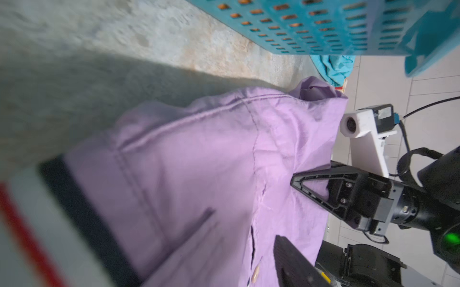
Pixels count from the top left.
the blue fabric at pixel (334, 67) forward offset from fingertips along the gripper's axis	27.8 cm.
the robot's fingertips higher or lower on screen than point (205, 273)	Higher.
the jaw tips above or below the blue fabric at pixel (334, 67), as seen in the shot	Below.
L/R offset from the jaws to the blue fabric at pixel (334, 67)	Right 20.8 cm.
